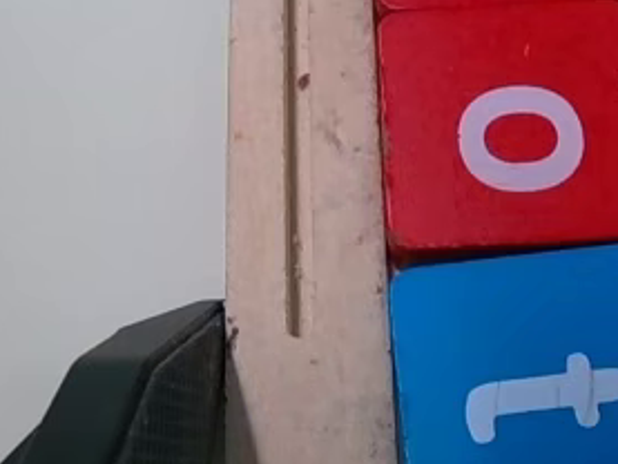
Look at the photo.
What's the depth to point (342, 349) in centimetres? From the lens, point (342, 349) is about 9.6 cm away.
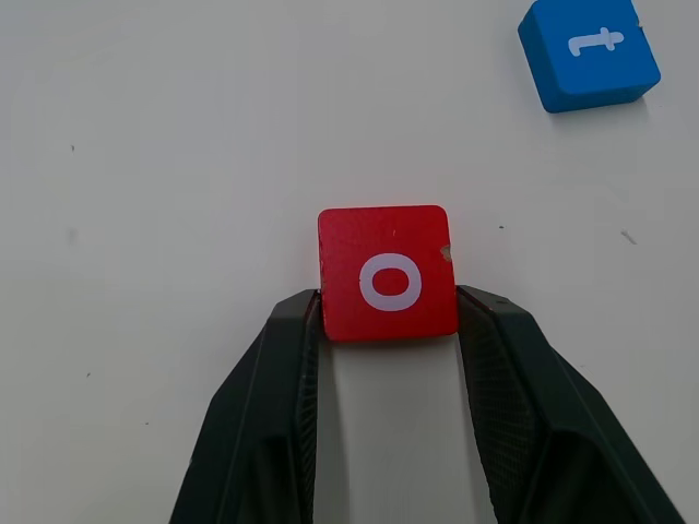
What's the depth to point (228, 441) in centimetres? From the lens, point (228, 441) is about 6.0 cm away.
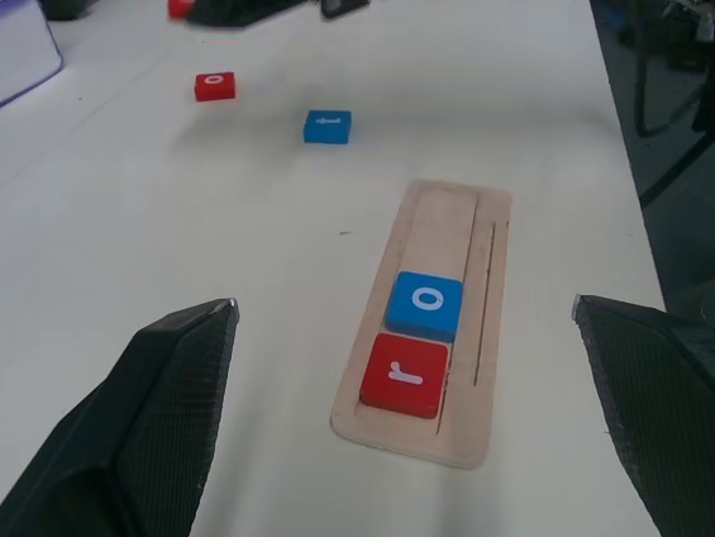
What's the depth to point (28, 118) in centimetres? From the lens, point (28, 118) is about 34.4 cm away.
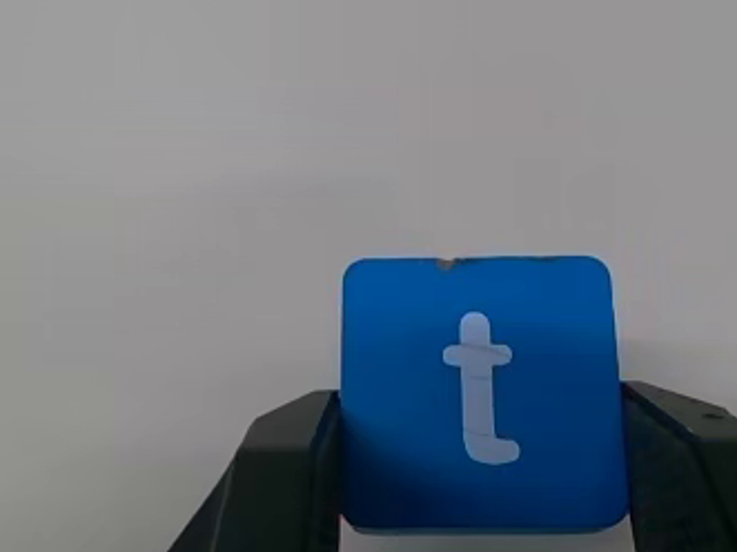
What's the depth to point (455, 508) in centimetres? From the lens, point (455, 508) is about 9.0 cm away.
